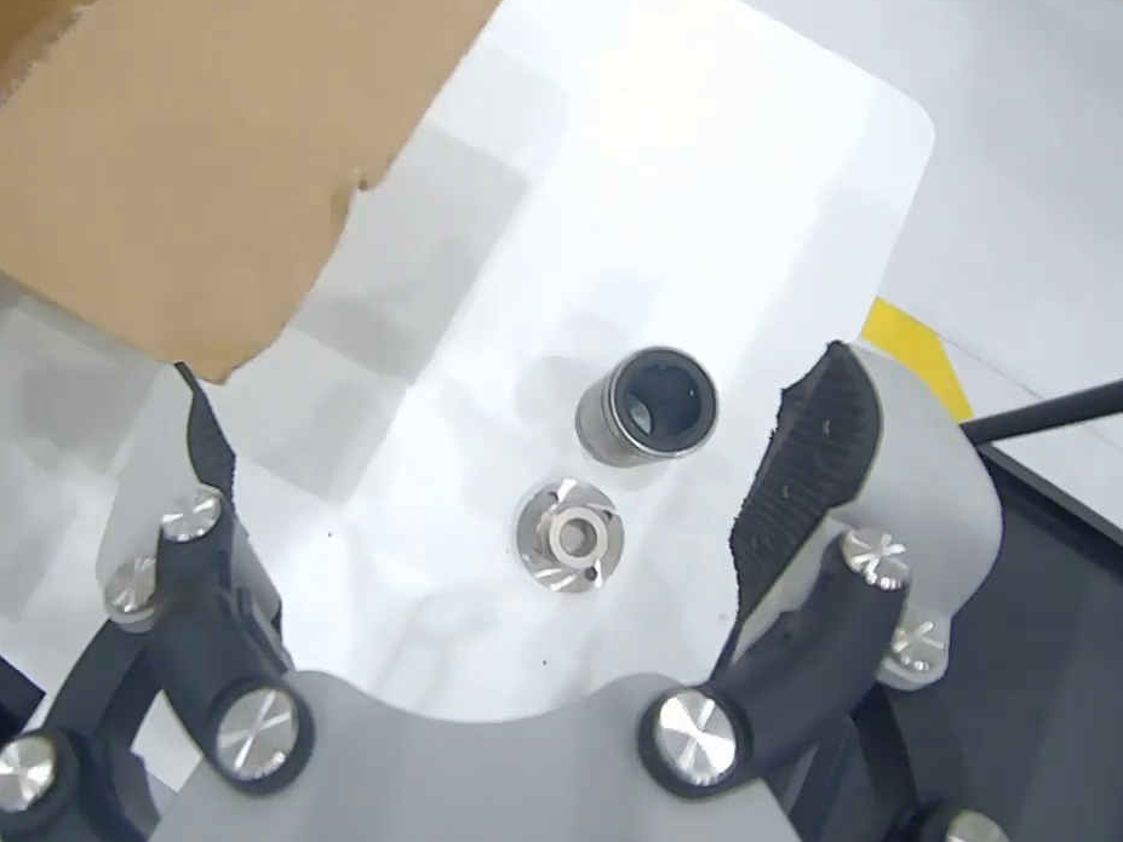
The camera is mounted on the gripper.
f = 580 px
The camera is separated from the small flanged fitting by 0.30 m.
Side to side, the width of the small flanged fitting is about 0.06 m.
